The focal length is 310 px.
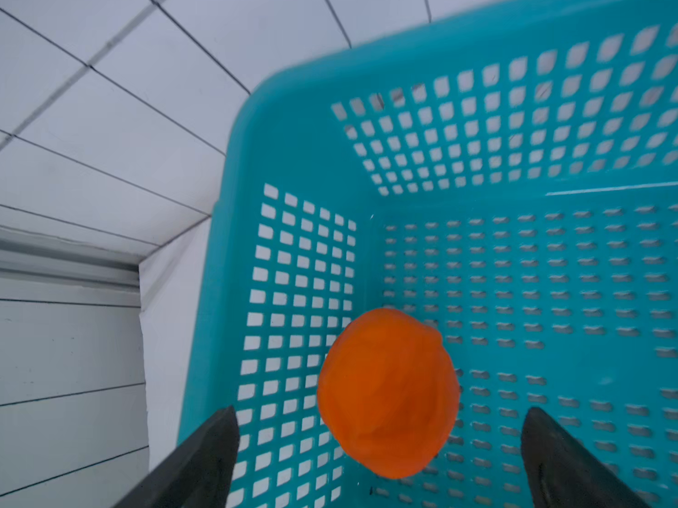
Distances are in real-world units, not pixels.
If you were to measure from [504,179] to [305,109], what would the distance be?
0.118m

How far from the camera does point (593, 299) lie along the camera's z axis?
0.516ft

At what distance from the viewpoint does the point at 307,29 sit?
197 millimetres

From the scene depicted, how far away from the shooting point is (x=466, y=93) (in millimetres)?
125

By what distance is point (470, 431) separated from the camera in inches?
6.75

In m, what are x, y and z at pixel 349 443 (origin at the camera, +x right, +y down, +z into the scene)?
(0.005, 0.077, 0.135)

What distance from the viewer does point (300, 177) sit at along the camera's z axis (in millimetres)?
166

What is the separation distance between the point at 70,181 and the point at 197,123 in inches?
4.26

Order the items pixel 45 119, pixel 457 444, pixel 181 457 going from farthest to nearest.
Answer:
pixel 45 119
pixel 457 444
pixel 181 457

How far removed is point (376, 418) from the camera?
0.429ft

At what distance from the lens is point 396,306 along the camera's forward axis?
20.4 centimetres

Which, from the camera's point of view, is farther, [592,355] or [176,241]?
[176,241]

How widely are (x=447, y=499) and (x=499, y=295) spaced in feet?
0.370

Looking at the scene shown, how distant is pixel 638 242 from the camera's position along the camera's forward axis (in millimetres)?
152

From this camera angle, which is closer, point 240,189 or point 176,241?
point 240,189

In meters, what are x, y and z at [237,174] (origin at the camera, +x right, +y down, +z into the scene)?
(-0.044, -0.033, 0.142)

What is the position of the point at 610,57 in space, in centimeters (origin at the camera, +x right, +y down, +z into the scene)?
(10.5, -7.2, 10.7)

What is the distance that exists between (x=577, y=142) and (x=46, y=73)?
287mm

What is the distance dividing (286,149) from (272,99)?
0.022 m

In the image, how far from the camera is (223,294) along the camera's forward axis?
0.133m

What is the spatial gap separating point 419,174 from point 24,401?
37.2 cm

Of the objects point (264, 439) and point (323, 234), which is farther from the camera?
point (323, 234)

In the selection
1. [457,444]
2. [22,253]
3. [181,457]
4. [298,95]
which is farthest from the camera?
[22,253]
